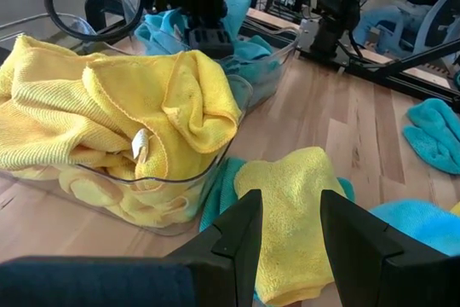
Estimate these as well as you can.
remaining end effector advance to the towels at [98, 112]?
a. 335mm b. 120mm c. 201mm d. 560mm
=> b.
